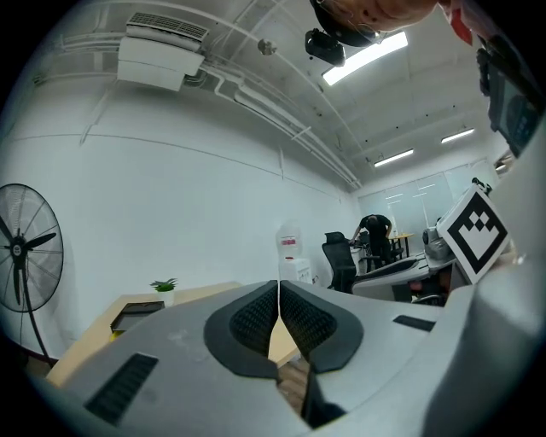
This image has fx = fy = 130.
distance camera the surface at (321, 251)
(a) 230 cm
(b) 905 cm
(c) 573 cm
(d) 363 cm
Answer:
(a)
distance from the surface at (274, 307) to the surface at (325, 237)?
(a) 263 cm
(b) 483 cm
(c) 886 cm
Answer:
(a)
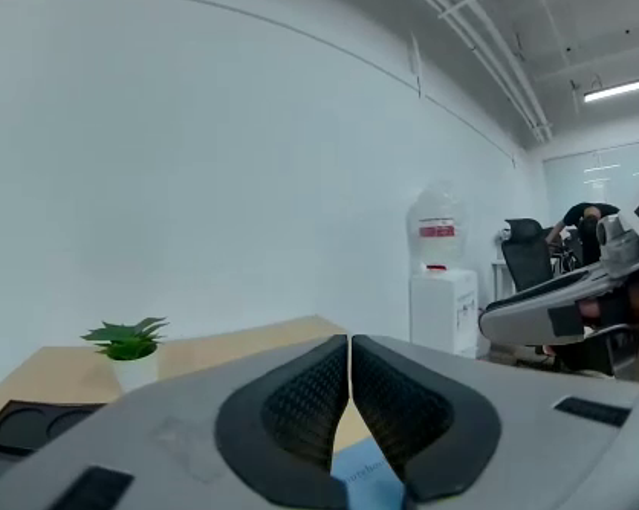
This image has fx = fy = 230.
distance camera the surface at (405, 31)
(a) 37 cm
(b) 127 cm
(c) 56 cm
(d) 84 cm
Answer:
(b)
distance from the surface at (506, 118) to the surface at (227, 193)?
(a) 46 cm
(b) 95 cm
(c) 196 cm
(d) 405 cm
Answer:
(d)
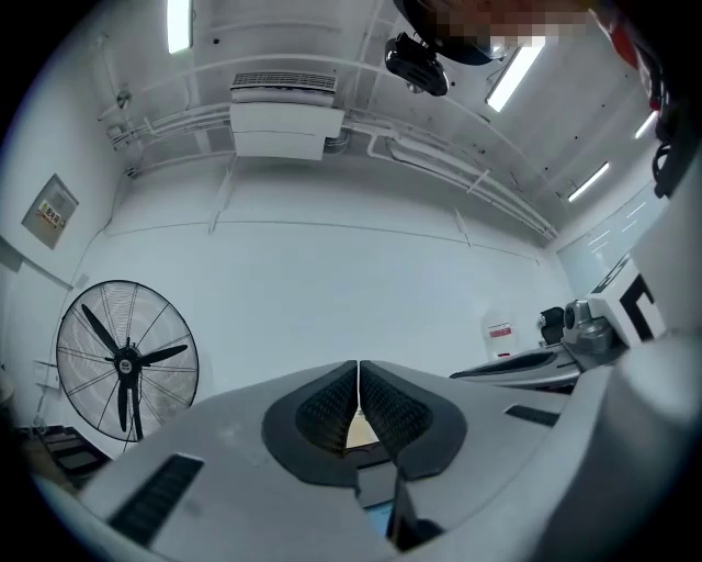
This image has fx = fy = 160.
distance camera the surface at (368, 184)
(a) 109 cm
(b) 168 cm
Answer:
(b)
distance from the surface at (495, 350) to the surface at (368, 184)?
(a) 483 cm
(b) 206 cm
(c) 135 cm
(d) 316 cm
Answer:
(b)
